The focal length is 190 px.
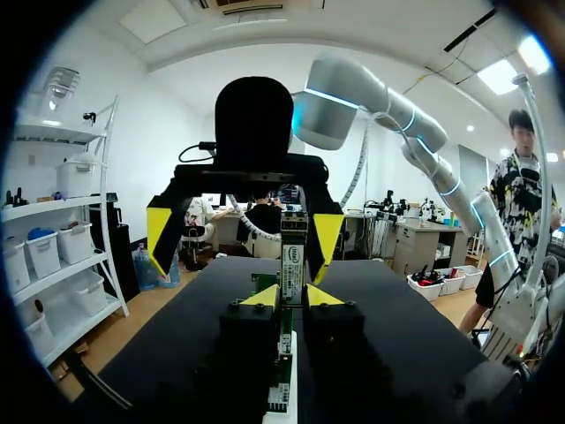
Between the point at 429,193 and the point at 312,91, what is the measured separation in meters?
3.565

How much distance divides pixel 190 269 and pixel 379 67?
11.197 ft

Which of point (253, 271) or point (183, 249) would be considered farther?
point (183, 249)

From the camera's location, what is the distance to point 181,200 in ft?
0.414

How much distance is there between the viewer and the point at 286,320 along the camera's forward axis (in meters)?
0.187

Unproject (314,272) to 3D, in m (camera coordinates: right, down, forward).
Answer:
(0.014, 0.033, 0.106)

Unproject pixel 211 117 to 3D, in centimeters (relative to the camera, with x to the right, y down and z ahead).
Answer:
(-153.3, -190.3, 296.9)

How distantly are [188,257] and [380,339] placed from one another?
2.499 meters

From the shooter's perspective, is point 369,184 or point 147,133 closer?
point 147,133

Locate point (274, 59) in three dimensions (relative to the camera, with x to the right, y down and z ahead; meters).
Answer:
(-0.197, -1.794, 1.564)

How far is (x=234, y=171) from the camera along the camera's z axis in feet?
0.521

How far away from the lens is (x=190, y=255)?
7.182 ft

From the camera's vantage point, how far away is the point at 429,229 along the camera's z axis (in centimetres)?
158.6

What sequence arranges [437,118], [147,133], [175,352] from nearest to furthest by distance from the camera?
[175,352]
[147,133]
[437,118]

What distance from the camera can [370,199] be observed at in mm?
2939

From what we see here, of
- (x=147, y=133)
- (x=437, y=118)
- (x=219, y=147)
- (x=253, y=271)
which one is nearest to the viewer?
(x=219, y=147)

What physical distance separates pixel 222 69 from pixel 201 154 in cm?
174.1

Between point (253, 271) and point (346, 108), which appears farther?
point (253, 271)

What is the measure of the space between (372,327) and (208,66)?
2.678 meters

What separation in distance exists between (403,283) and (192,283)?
668mm

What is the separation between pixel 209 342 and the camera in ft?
0.857

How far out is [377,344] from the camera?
0.267 metres

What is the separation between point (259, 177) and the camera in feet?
0.522
